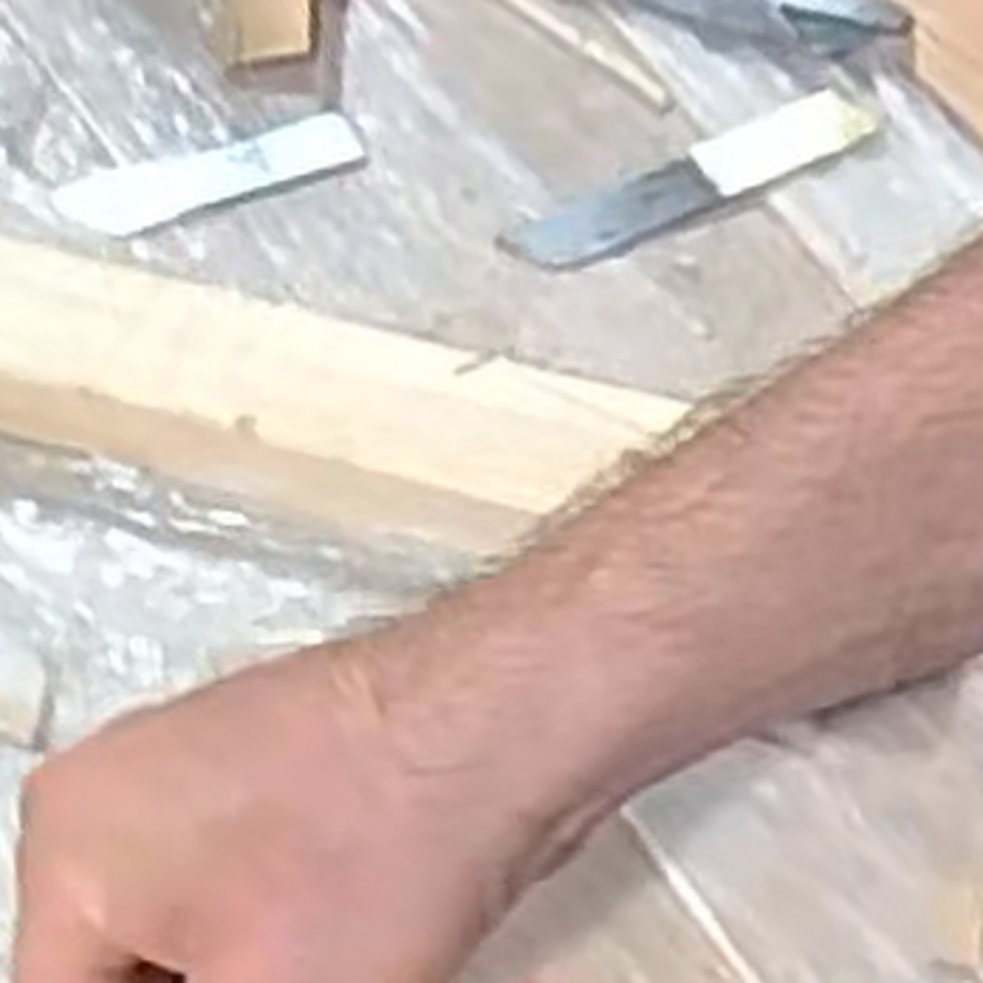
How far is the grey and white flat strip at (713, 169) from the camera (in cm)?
56.8
